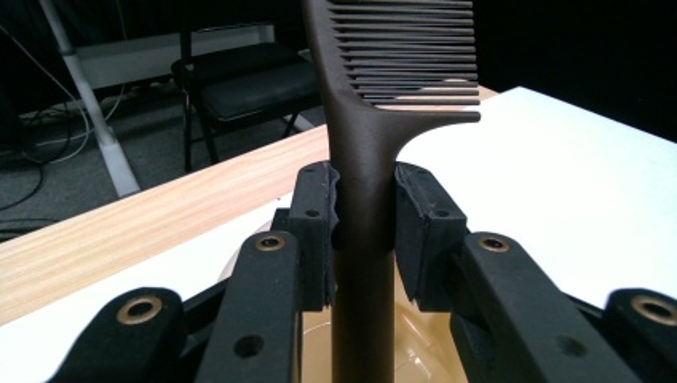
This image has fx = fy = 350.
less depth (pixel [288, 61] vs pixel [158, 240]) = Pixel [158, 240].
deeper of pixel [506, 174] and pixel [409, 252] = Pixel [506, 174].
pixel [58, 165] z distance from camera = 130.4 centimeters.
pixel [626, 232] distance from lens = 27.4 centimeters.
